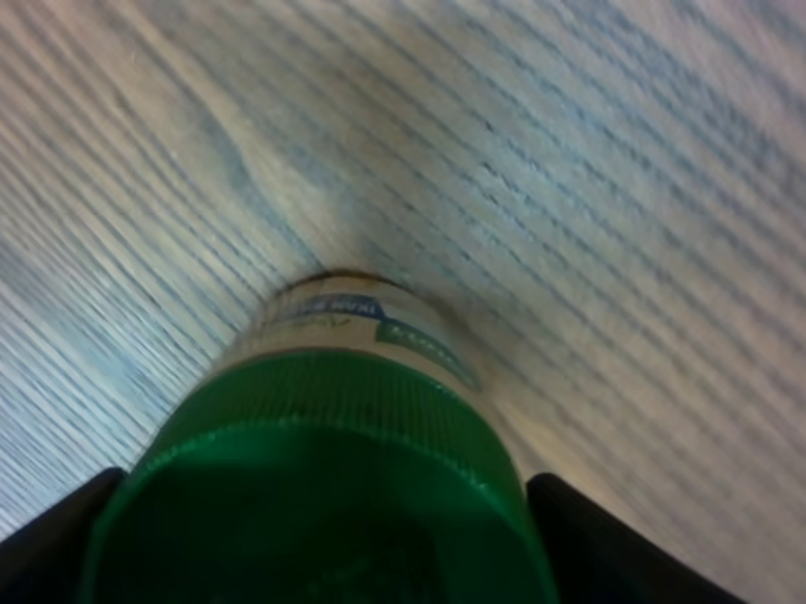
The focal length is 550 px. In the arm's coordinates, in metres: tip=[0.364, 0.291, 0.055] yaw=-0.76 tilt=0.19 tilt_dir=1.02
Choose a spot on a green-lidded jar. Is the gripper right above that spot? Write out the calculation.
Green-lidded jar: at (321, 489)
Going straight down, the gripper lands at: (353, 372)
Error right in the picture ~ -0.001 m
Error up in the picture ~ 0.018 m (measured parallel to the ground, though from here the point appears below the landing spot)
Picture right, in the arm's axes = (cos(yaw), sin(yaw)) = (cos(-0.76), sin(-0.76)) = (0.725, -0.689)
Picture up, in the arm's axes = (-sin(yaw), cos(yaw)) = (0.689, 0.725)
Move = error right * picture right + error up * picture up = -0.001 * (0.725, -0.689) + 0.018 * (0.689, 0.725) = (0.012, 0.014) m
New position = tip + move = (0.364, 0.291) + (0.012, 0.014) = (0.376, 0.305) m
Distance to move = sqrt(0.012**2 + 0.014**2) = 0.018 m
Lined up (within 0.02 m)? 0.018 < 0.02, so yes
